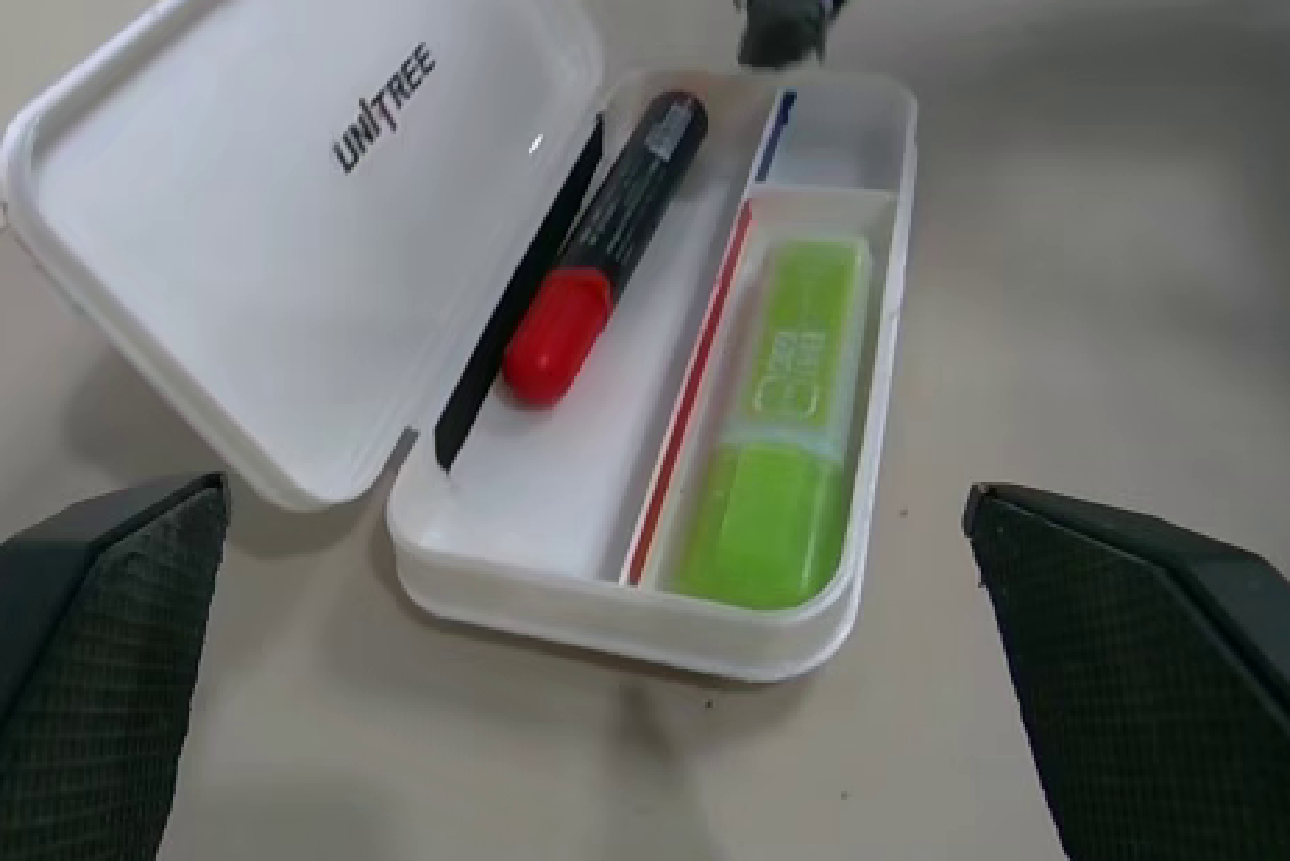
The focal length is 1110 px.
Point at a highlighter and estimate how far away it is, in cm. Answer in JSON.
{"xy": [762, 547], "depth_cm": 19.2}
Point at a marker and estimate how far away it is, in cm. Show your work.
Location: (575, 302)
Edges: (576, 230), (633, 263)
Size in pixels = √((633 - 576)² + (263 - 230)²) = 66 px
True size ≈ 1.6 cm
Depth = focal length × true size / size in pixels = 1110 × 1.6 / 66 = 26.9 cm
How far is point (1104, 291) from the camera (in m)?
0.259
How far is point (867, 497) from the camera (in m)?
0.200
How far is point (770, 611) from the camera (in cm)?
18.0
